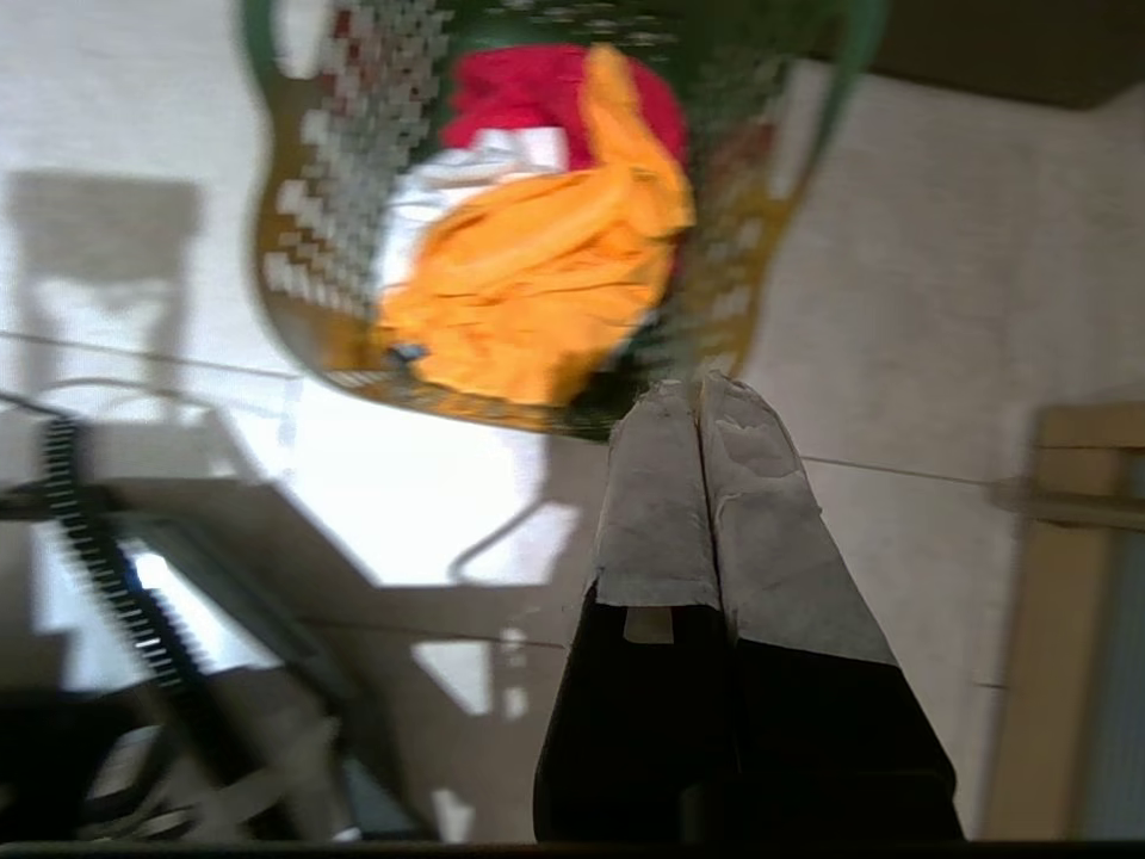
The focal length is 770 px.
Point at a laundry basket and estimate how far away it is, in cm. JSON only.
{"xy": [360, 115], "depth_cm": 48.2}
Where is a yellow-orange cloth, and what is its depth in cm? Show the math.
Location: (540, 270)
Opposite edges: (492, 190), (640, 323)
Apparent size = √((640 - 492)² + (323 - 190)²) = 199 px
Real size ≈ 14.4 cm
Distance from the camera = focal length × real size / apparent size = 770 × 14.4 / 199 = 55.7 cm
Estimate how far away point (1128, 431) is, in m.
0.658
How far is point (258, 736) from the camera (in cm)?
41.1
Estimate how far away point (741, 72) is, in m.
0.546
